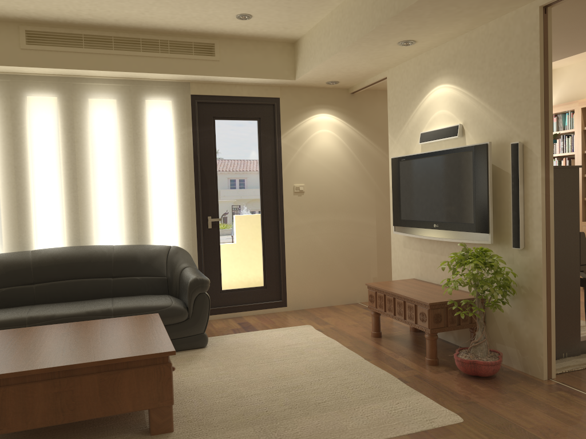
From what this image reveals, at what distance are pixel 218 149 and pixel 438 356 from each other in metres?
3.15

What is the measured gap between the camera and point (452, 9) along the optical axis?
3540 millimetres

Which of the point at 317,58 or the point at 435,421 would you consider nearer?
the point at 435,421

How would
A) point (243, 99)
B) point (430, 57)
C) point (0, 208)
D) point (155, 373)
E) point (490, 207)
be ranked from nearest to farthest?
1. point (155, 373)
2. point (490, 207)
3. point (430, 57)
4. point (0, 208)
5. point (243, 99)

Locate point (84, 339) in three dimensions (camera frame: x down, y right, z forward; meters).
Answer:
(0.75, -1.31, 3.18)

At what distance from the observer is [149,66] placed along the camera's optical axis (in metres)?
5.01

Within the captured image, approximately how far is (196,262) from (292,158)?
161cm

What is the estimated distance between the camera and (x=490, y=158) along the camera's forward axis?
376cm

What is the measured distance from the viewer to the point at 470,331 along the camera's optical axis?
13.8 feet

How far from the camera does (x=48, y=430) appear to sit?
3.00m

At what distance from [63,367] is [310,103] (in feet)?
13.6

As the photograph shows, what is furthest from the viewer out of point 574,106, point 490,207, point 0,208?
point 574,106

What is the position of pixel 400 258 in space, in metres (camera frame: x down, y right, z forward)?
(0.40, 1.10, 5.17)

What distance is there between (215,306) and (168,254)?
90 centimetres

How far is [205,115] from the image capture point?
5537 mm

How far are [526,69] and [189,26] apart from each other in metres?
3.04

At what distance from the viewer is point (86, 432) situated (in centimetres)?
296

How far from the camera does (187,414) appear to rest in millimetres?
3150

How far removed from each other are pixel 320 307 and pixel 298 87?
260cm

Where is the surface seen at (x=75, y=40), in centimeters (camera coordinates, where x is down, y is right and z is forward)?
(-168, -205, 477)

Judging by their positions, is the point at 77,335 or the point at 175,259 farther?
the point at 175,259

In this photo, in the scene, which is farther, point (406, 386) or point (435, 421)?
point (406, 386)

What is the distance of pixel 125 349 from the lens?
2.94 meters
